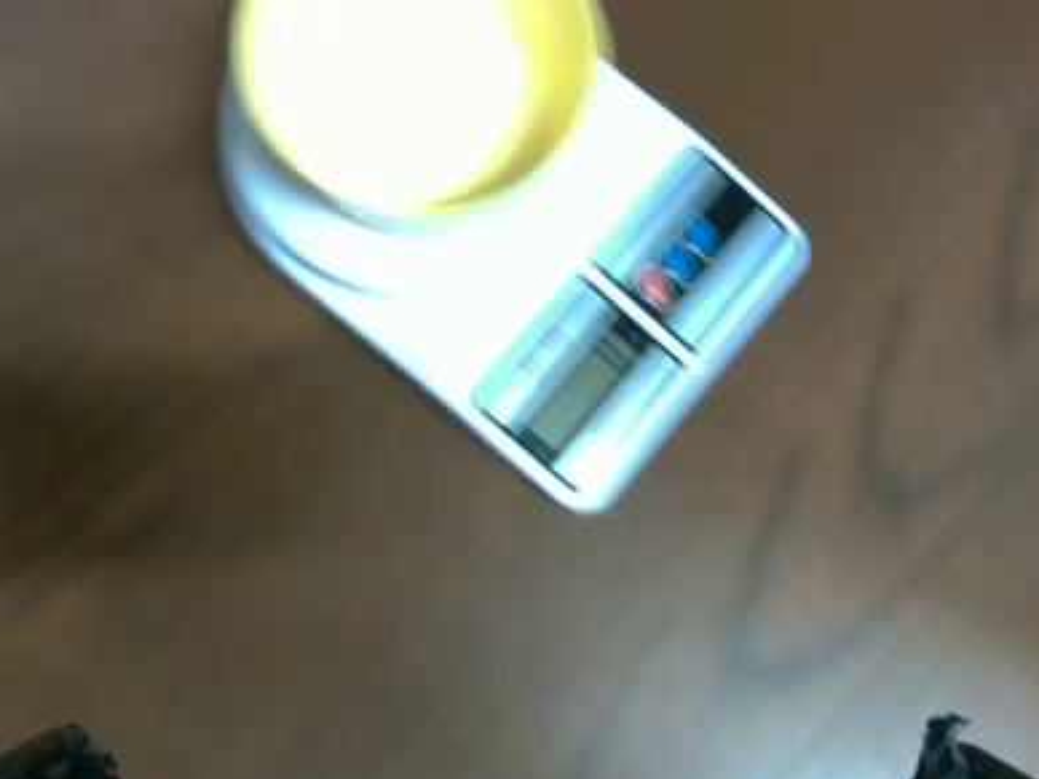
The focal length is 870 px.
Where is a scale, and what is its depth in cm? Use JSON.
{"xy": [561, 306], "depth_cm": 33.8}
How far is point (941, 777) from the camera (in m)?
0.096
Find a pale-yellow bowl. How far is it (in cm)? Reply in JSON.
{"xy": [413, 95], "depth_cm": 32.3}
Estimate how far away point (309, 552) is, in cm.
33.9
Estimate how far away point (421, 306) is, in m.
0.333
